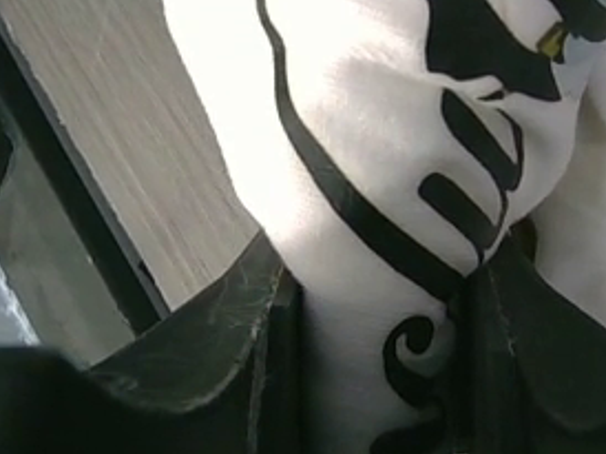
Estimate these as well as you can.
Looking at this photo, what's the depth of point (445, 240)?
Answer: 100 mm
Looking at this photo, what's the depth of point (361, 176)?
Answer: 97 mm
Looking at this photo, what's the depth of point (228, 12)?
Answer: 105 mm
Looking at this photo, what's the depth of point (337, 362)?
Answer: 82 mm
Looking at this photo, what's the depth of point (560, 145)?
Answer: 101 mm
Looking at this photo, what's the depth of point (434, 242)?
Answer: 100 mm
